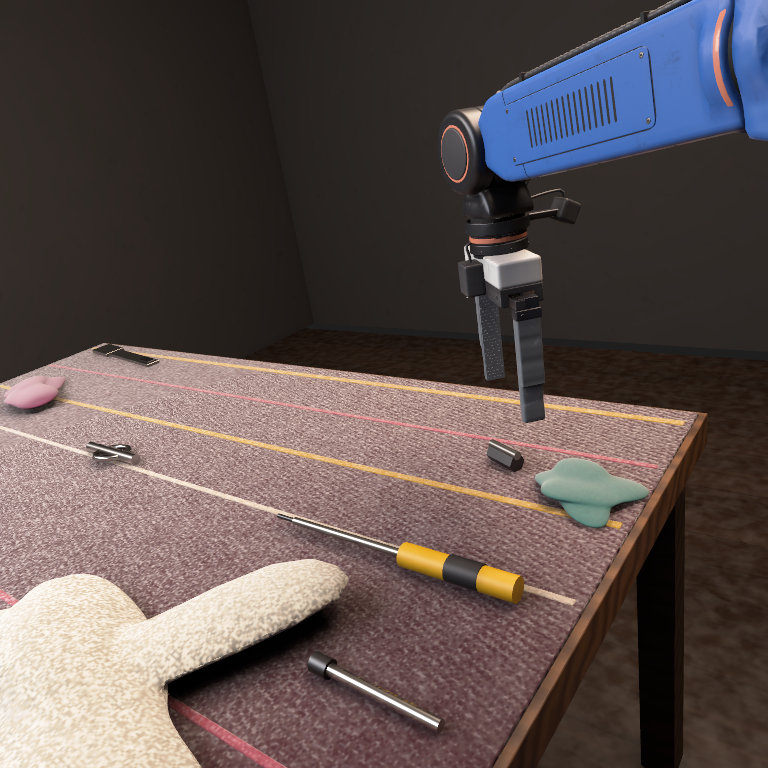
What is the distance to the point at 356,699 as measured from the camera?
0.589 metres

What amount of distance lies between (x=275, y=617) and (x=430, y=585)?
0.561 ft

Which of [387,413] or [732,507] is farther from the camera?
[732,507]

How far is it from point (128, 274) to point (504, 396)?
270.5cm

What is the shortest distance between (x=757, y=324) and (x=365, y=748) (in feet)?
9.374

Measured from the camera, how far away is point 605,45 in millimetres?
473

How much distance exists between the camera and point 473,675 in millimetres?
593

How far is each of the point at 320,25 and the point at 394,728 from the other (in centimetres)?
369.6

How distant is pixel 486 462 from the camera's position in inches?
36.87

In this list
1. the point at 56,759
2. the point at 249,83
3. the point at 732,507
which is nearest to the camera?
the point at 56,759

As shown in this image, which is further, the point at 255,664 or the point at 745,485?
the point at 745,485

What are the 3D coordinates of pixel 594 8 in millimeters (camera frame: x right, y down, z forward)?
(862, -1538, 2738)

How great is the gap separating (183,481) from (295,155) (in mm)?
3310

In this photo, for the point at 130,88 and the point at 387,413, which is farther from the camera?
the point at 130,88

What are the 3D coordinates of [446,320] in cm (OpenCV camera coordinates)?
(35.4, -36.0, 379.1)

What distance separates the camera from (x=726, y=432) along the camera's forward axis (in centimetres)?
230.2

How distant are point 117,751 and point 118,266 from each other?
308.8cm

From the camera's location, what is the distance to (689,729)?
129.9 cm

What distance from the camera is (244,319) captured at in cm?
395.2

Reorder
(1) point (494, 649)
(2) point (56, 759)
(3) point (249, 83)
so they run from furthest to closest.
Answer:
(3) point (249, 83)
(1) point (494, 649)
(2) point (56, 759)

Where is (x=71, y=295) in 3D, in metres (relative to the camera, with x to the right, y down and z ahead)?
(-1.452, -0.411, 3.107)

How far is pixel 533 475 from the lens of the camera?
2.904ft

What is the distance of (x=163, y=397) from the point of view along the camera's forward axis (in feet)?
4.600
